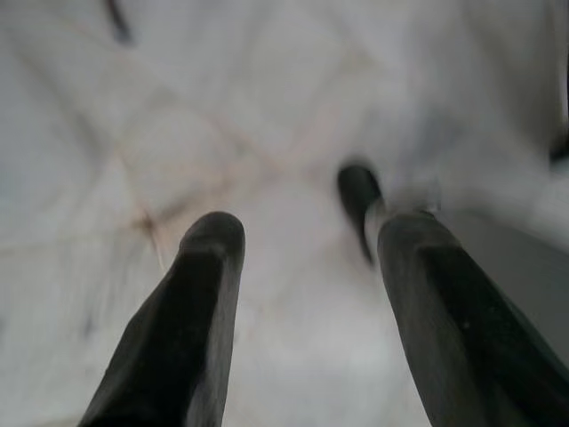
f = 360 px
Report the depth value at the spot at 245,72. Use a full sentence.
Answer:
From where the picture was taken, the spot at 245,72 is about 60.6 cm away.
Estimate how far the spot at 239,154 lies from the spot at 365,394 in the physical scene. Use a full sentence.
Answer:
Taking depth into account, the spot at 365,394 and the spot at 239,154 are 47.9 cm apart.
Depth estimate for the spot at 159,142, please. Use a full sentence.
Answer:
The depth of the spot at 159,142 is 61.8 cm.
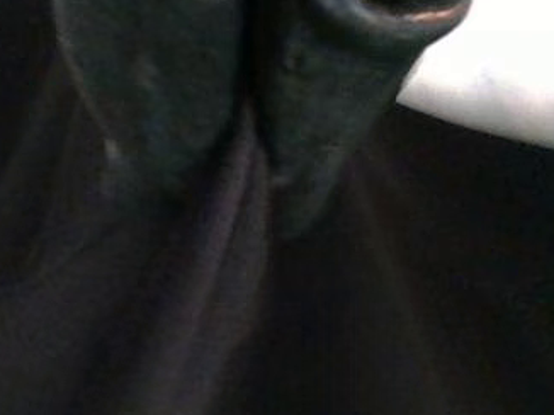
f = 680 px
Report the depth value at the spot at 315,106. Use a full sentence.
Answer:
From where the picture was taken, the spot at 315,106 is about 6.8 cm away.
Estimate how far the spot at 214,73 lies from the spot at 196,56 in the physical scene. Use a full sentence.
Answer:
Taking depth into account, the spot at 196,56 and the spot at 214,73 are 0.3 cm apart.
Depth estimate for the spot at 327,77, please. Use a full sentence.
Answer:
The depth of the spot at 327,77 is 6.5 cm.
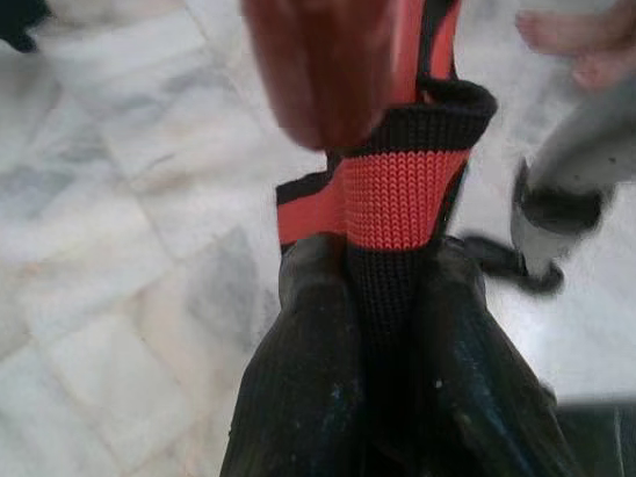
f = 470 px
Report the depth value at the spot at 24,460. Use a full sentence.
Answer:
From where the picture was taken, the spot at 24,460 is about 75.7 cm away.
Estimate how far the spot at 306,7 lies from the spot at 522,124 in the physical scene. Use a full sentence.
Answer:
Taking depth into account, the spot at 522,124 and the spot at 306,7 are 94.1 cm apart.
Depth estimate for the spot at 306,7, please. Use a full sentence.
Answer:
The depth of the spot at 306,7 is 8.5 cm.
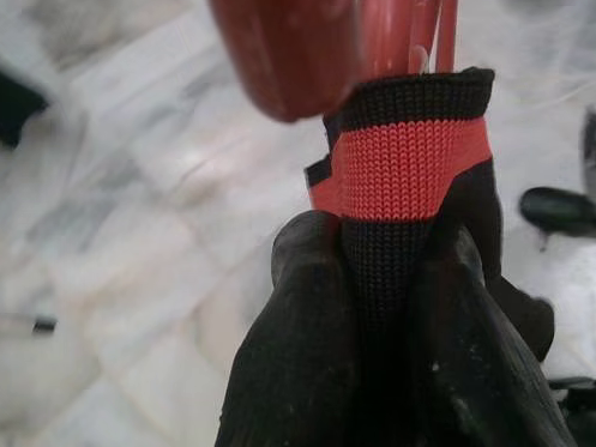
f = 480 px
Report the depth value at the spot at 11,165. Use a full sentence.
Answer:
From where the picture was taken, the spot at 11,165 is about 102.0 cm away.
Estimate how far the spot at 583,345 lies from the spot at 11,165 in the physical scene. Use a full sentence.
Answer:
Taking depth into account, the spot at 11,165 and the spot at 583,345 are 109.9 cm apart.
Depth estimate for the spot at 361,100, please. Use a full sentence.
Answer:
The depth of the spot at 361,100 is 6.6 cm.
